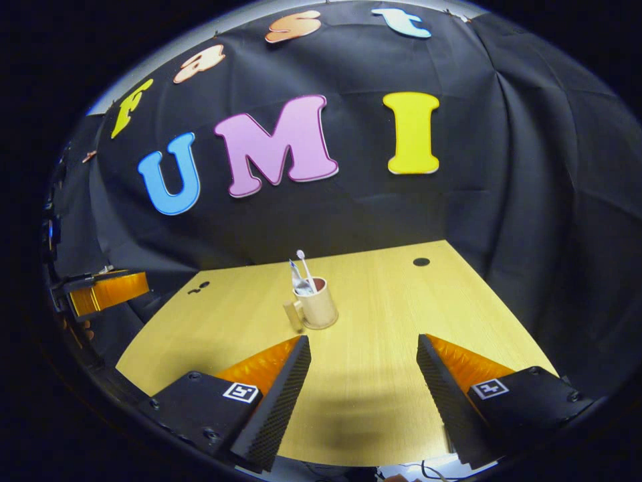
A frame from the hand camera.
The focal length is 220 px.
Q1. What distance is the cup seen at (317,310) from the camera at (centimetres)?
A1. ~43.6 centimetres

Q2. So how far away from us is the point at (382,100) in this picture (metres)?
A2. ~0.479 metres

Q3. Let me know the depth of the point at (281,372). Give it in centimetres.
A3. ~9.5 centimetres

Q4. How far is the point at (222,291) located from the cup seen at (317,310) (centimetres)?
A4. ~44.8 centimetres

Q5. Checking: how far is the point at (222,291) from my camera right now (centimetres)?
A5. ~70.6 centimetres

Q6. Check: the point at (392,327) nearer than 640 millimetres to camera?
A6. Yes

